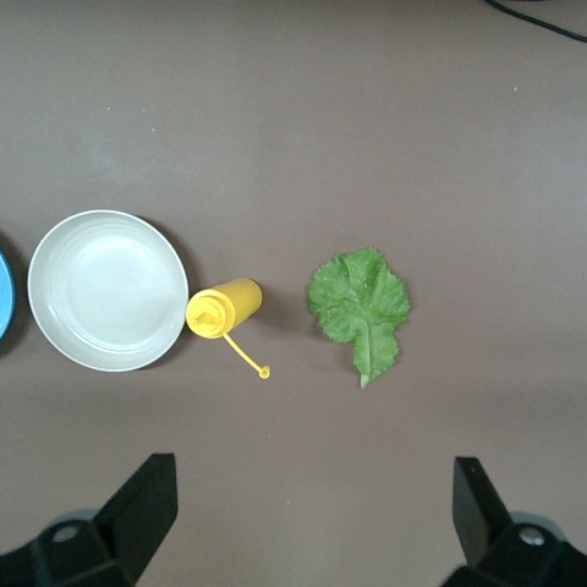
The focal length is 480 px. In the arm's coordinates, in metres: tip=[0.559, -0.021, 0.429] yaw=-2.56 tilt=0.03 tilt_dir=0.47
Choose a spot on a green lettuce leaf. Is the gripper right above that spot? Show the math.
Green lettuce leaf: pixel (356, 299)
Going straight down, the gripper lands at: (348, 306)
Gap right in the image ≈ 0.010 m
Gap up in the image ≈ 0.009 m
Image right, in the arm's axes = (cos(yaw), sin(yaw)) = (cos(-2.56), sin(-2.56)) = (-0.836, -0.549)
Image up, in the arm's axes = (-sin(yaw), cos(yaw)) = (0.549, -0.836)
Move = gap right × image right + gap up × image up = 0.010 × (-0.836, -0.549) + 0.009 × (0.549, -0.836) = (-0.003, -0.013) m
Goal = tip + move = (0.559, -0.021) + (-0.003, -0.013) = (0.556, -0.034) m
Length of the move = √((-0.003)² + (-0.013)²) = 0.013 m
Lined up (within 0.02 m)? 0.013 < 0.02, so yes
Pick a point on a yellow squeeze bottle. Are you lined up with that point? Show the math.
Yellow squeeze bottle: pixel (218, 308)
Going straight down, the gripper lands at: (348, 306)
Gap right in the image ≈ -0.119 m
Gap up in the image ≈ 0.018 m
Image right, in the arm's axes = (cos(yaw), sin(yaw)) = (cos(-2.56), sin(-2.56)) = (-0.836, -0.549)
Image up, in the arm's axes = (-sin(yaw), cos(yaw)) = (0.549, -0.836)
Move = gap right × image right + gap up × image up = -0.119 × (-0.836, -0.549) + 0.018 × (0.549, -0.836) = (0.109, 0.050) m
Goal = tip + move = (0.559, -0.021) + (0.109, 0.050) = (0.668, 0.029) m
Length of the move = √(0.109² + 0.050²) = 0.120 m
Lined up (within 0.02 m)? 0.120 ≥ 0.02, so no
